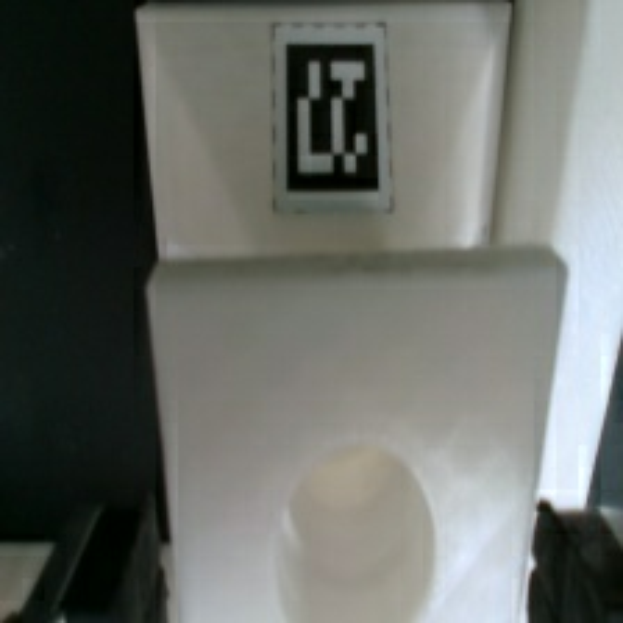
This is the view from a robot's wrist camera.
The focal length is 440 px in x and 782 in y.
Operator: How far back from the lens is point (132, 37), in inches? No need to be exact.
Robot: 4 inches
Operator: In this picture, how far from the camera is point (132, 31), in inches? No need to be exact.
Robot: 4 inches
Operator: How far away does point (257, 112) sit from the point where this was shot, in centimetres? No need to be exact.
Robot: 9 centimetres
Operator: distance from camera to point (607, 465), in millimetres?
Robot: 148 millimetres
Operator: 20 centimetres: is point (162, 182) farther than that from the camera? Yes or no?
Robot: No
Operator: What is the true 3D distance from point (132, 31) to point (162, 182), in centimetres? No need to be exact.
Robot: 3 centimetres
